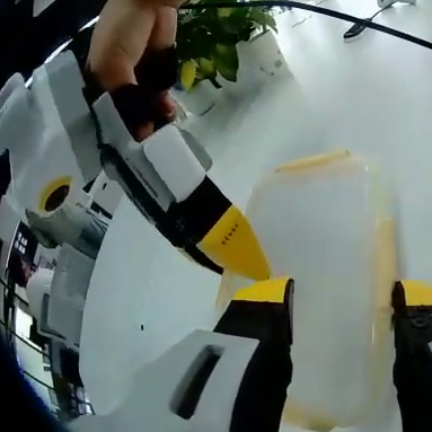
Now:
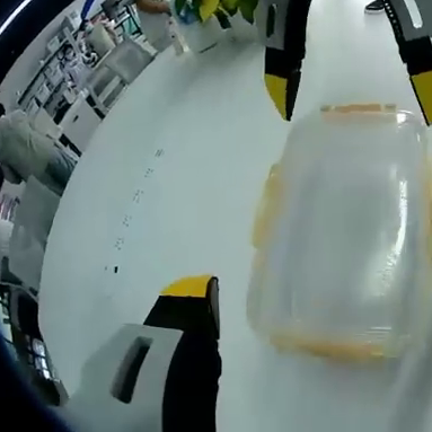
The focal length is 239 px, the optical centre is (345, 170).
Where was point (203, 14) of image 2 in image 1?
[185, 82]
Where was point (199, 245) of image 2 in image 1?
[204, 304]
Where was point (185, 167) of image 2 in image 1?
hidden
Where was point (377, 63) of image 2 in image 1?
[355, 95]
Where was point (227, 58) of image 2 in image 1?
[223, 118]
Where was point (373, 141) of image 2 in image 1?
[351, 184]
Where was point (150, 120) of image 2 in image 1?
hidden
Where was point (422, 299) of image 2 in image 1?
hidden
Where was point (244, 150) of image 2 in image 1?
hidden
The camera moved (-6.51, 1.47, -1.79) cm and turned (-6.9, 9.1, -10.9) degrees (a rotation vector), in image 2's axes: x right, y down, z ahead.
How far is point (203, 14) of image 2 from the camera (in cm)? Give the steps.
Match in image 1: (185, 82)
Lens distortion: too large to triangulate
Depth ≈ 32.3 cm
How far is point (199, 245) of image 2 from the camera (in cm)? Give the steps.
Match in image 1: (204, 304)
Lens distortion: too large to triangulate
Depth ≈ 21.7 cm
